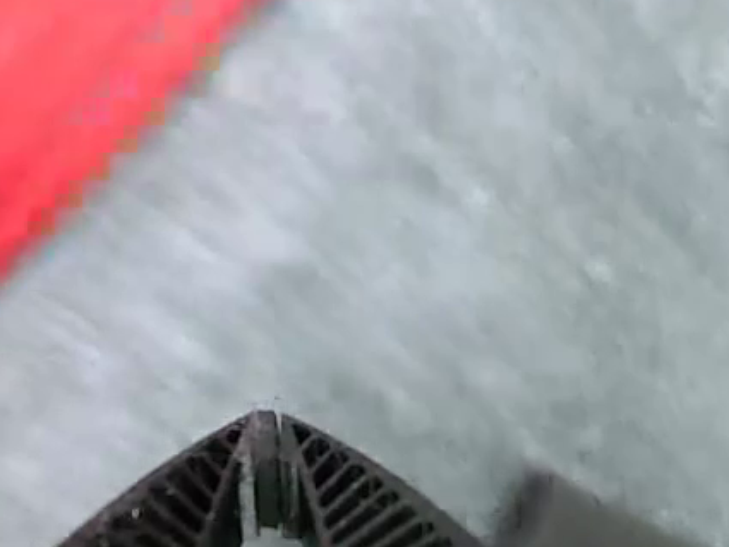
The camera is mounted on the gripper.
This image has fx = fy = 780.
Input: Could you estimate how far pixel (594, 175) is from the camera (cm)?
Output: 17.1 cm
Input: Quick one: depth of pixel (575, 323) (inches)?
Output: 6.7 in
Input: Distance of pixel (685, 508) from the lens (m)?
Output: 0.175 m
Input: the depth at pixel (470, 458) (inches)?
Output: 6.4 in
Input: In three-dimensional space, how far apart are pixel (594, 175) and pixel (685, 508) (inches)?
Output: 3.0 in
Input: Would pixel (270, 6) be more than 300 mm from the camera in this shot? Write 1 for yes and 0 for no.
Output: 0
